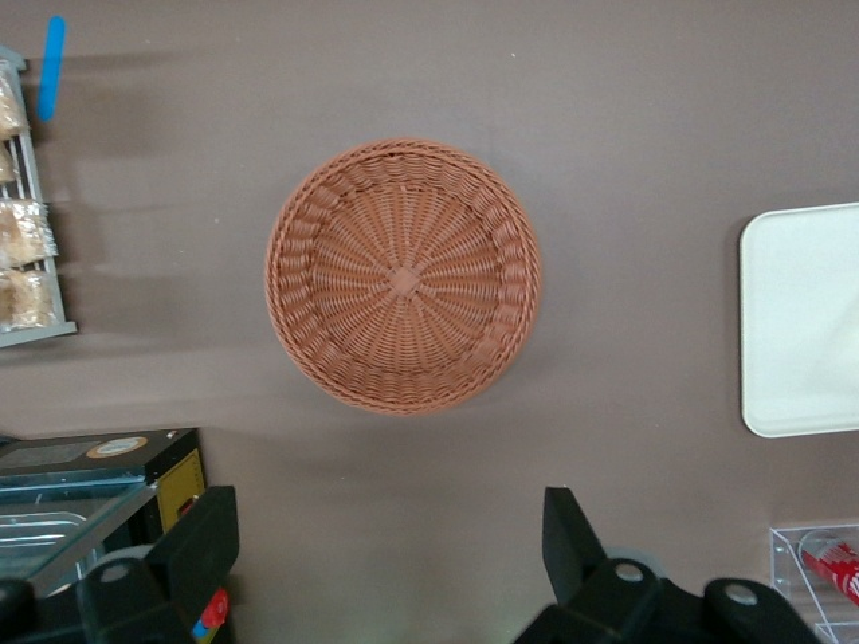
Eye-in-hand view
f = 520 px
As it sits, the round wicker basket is 54 mm tall.
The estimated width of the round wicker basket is 290 mm.
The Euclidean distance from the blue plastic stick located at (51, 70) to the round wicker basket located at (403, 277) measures 457 mm.
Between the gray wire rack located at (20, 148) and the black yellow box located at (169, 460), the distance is 390 mm.
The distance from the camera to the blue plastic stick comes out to 583 mm.
